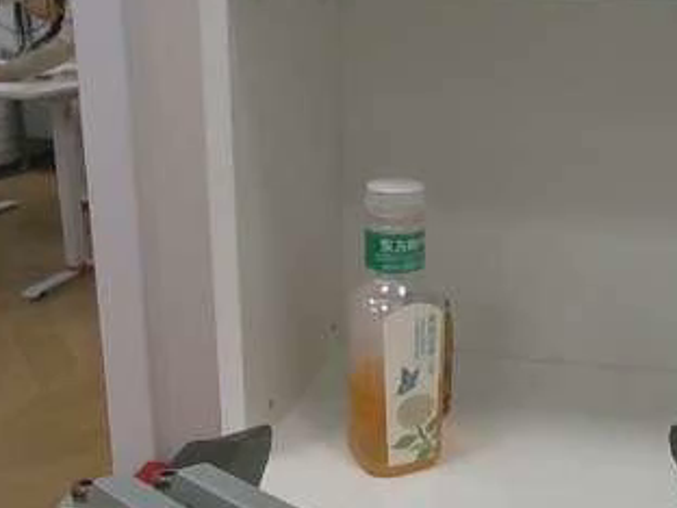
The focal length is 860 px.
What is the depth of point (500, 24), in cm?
71.8
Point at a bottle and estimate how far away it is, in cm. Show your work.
Position in the image: (398, 370)
Endpoints: (399, 181), (399, 474)
Apparent span = 474 − 181 = 293 px
Actual span ≈ 20.5 cm
Depth = focal length × actual span ÷ apparent span = 860 × 20.5 ÷ 293 = 60.2 cm
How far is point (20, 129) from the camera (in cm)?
499.3
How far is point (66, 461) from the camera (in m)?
2.014
